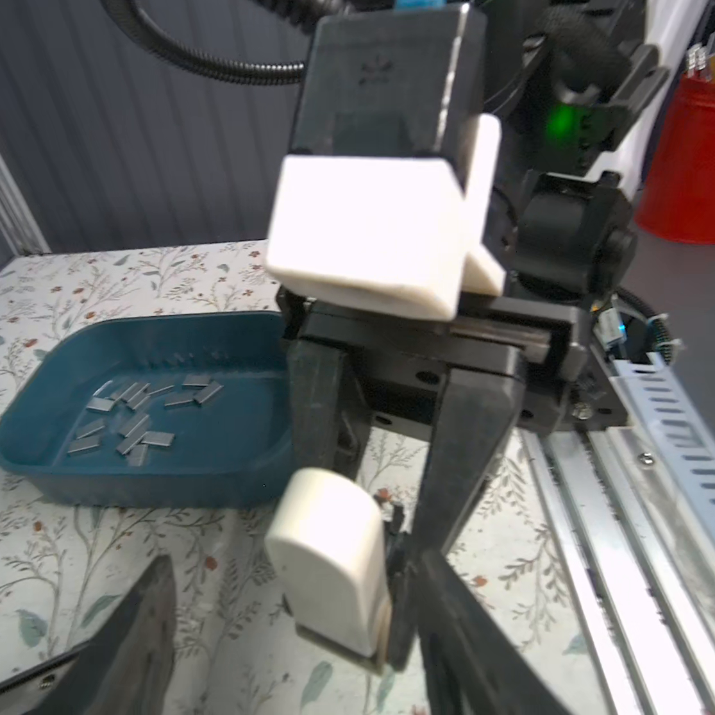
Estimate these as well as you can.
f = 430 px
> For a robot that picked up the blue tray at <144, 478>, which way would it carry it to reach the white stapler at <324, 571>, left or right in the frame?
right
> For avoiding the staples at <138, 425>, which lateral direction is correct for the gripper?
right
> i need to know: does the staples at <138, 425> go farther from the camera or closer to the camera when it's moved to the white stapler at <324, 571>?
closer
